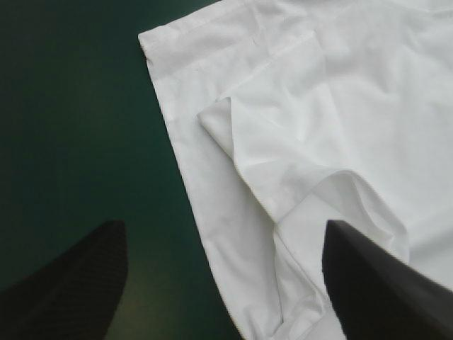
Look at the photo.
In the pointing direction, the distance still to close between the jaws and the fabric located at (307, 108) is 0.225 meters.
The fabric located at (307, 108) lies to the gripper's right.
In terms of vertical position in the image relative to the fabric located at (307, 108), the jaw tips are further down.
